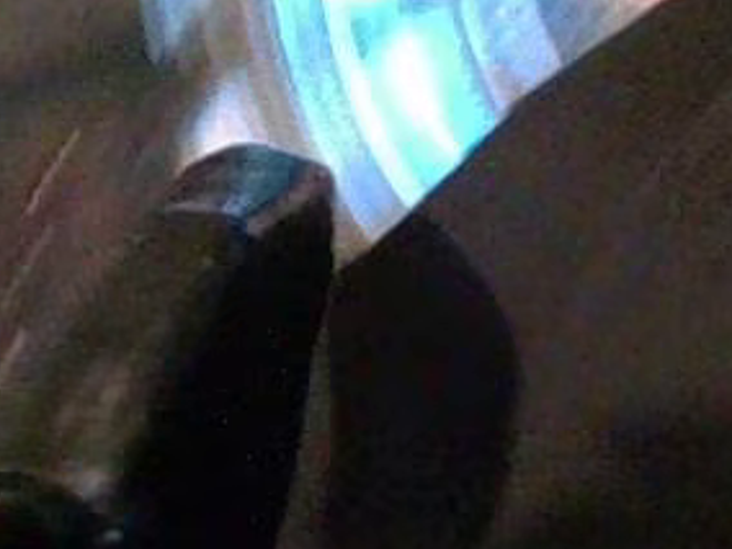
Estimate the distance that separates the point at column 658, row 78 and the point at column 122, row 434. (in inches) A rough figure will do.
2 inches
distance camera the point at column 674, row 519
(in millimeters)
68 millimeters
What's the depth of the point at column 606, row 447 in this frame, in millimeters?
73 millimeters
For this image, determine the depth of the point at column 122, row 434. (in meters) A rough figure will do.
0.06 meters
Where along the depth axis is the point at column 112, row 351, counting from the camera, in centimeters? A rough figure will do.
6 centimeters
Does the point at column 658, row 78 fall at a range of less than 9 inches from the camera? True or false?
true
